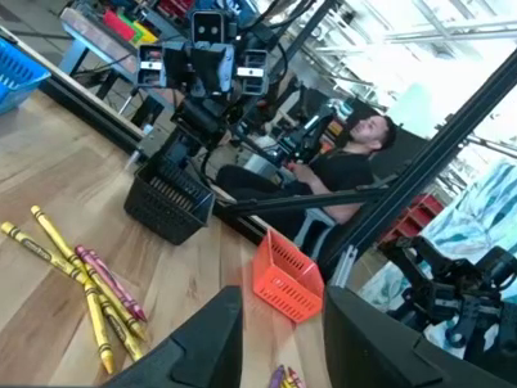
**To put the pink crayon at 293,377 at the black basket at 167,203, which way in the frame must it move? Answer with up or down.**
Up

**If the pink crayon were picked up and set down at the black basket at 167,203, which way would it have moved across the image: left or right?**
Left

